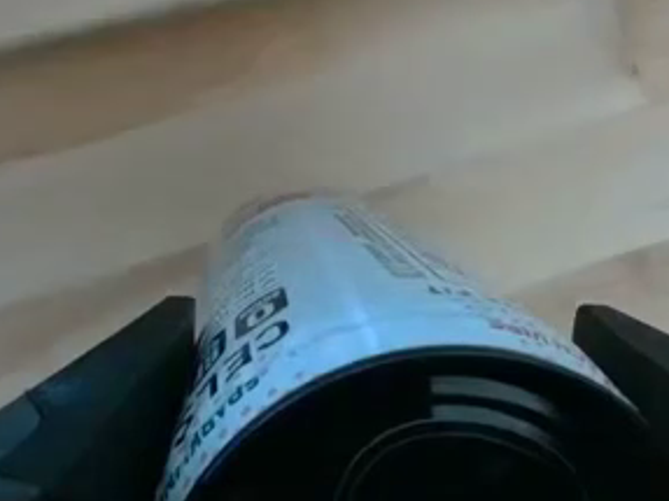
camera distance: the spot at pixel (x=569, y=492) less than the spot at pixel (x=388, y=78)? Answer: Yes
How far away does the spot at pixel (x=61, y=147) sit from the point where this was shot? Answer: The range from the camera to the spot at pixel (x=61, y=147) is 9.8 in.
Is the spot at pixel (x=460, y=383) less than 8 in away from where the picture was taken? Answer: Yes
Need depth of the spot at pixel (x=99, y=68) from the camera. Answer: The spot at pixel (x=99, y=68) sits 9.7 in from the camera.
